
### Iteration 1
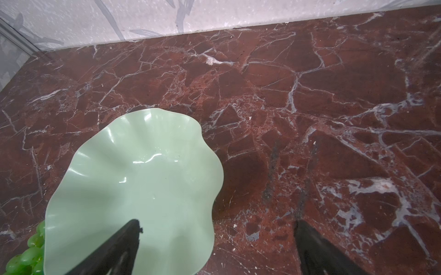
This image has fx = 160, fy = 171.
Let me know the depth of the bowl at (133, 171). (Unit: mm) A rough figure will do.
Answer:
About 259 millimetres
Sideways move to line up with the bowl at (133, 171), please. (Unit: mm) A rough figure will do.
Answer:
Left: 132 millimetres

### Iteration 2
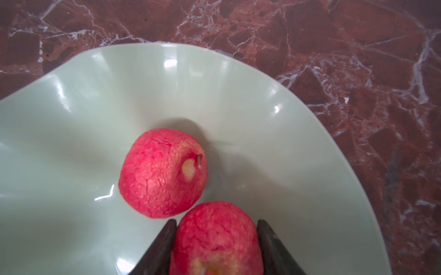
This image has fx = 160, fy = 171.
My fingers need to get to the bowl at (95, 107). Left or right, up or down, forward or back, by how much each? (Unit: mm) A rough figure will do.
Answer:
Left: 77 millimetres; up: 59 millimetres; forward: 40 millimetres

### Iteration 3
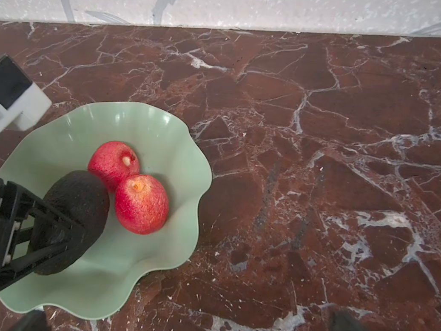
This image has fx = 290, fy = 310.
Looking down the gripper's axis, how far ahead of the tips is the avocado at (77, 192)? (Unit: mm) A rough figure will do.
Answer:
About 162 millimetres
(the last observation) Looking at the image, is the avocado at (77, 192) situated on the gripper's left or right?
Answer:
Left
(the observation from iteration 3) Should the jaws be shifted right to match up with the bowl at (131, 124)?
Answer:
No
